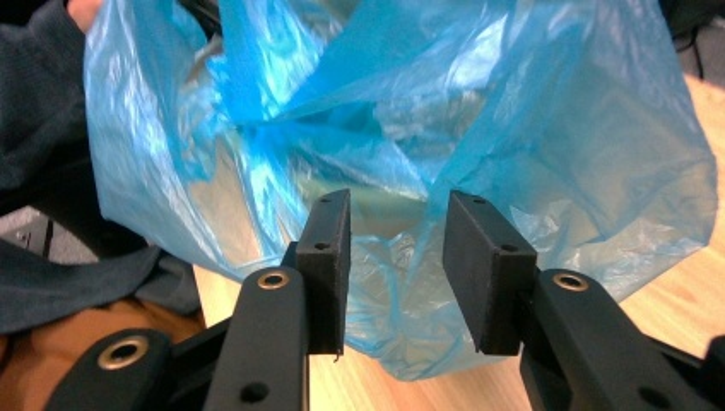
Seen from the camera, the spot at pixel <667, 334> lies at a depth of 26.7 centimeters.
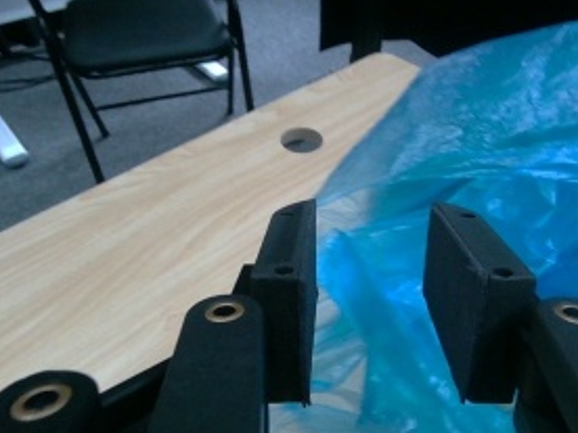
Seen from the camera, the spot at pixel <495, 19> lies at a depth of 129.3 centimeters.
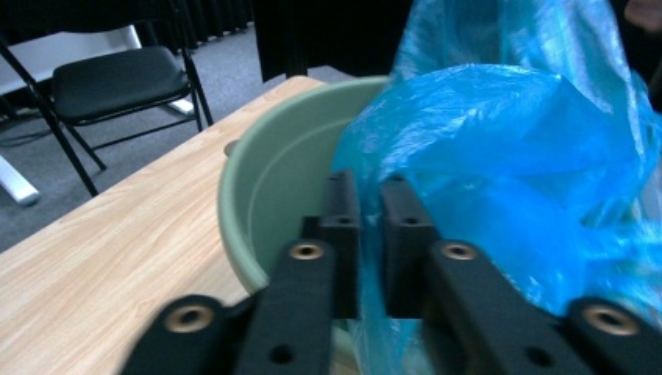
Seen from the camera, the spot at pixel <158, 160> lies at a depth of 50.5 centimeters.
